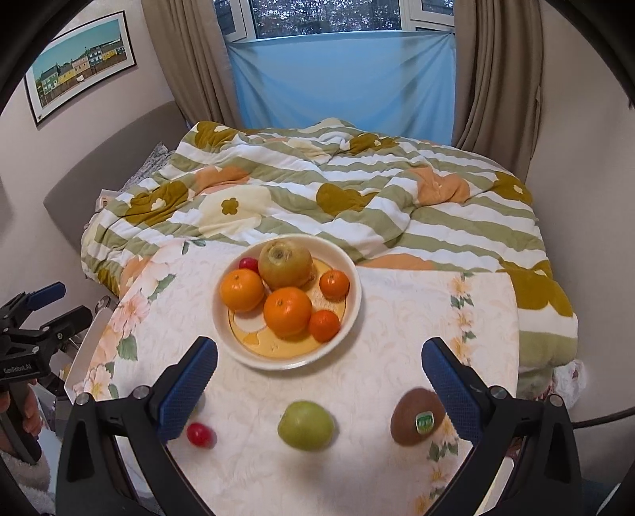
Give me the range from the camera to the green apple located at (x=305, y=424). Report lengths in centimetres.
19.2cm.
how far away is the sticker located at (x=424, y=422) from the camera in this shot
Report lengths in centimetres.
18.1cm.
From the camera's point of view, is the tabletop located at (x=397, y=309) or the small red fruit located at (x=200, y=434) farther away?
The tabletop.
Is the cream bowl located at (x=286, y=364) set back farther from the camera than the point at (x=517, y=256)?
No.
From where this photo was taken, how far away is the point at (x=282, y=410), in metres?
0.242m.
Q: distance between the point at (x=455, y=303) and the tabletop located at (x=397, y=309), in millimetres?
86mm.
